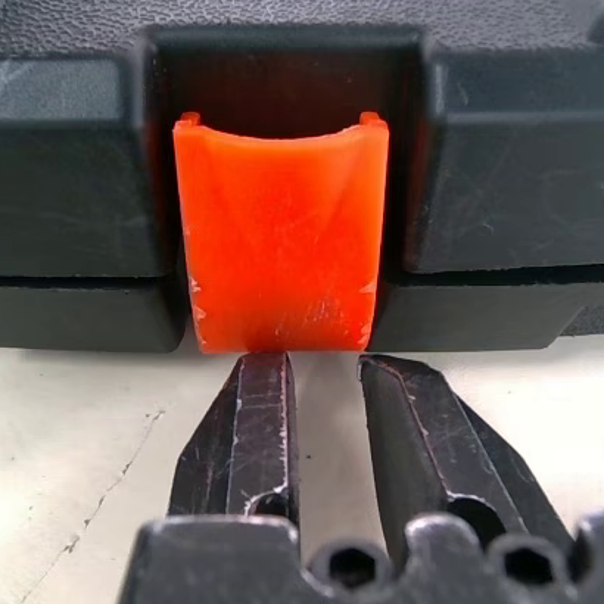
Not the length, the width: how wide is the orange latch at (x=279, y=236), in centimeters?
Probably around 2.6 centimeters.

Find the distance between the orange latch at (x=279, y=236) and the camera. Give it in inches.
3.0 inches.

